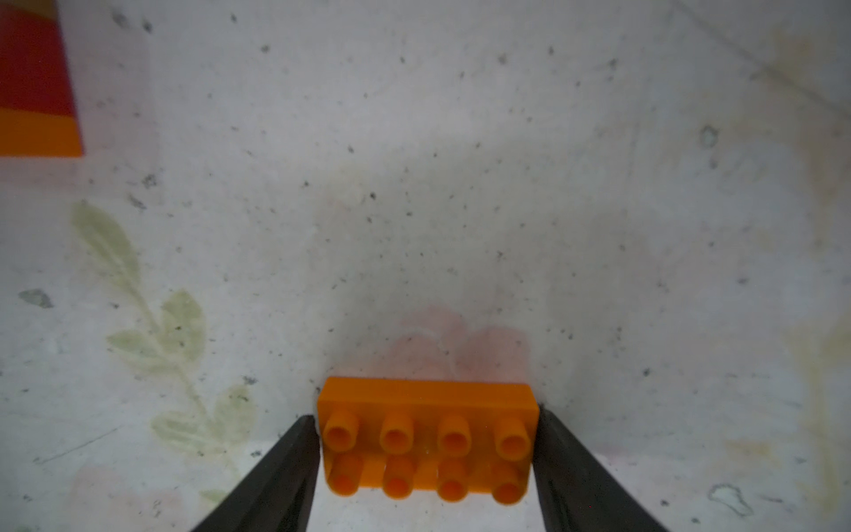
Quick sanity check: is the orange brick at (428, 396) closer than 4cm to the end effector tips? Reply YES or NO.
YES
